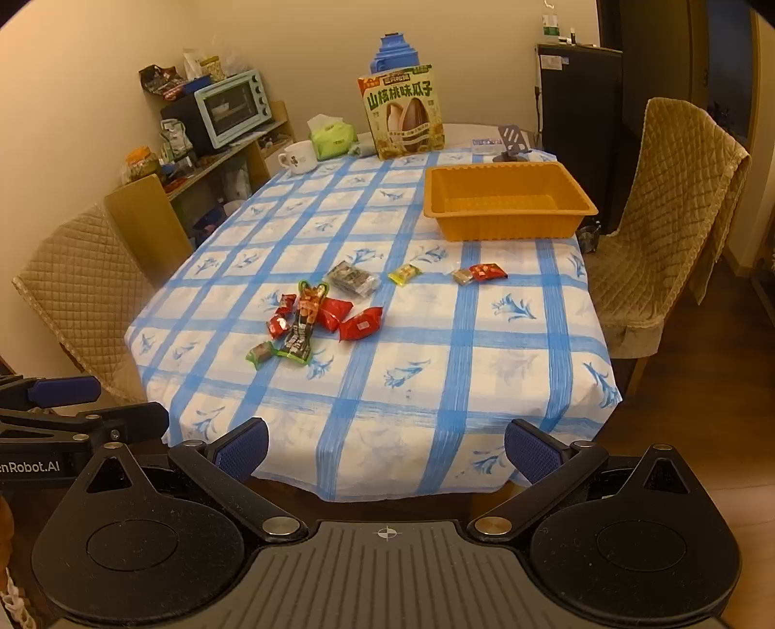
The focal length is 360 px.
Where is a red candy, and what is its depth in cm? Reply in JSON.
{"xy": [364, 324], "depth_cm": 45.4}
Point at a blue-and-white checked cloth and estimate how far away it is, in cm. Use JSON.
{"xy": [402, 411], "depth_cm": 38.3}
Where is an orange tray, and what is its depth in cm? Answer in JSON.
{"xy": [507, 200], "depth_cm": 65.4}
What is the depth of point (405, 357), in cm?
43.4
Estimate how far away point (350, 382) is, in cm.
42.2
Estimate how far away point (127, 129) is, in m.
1.10
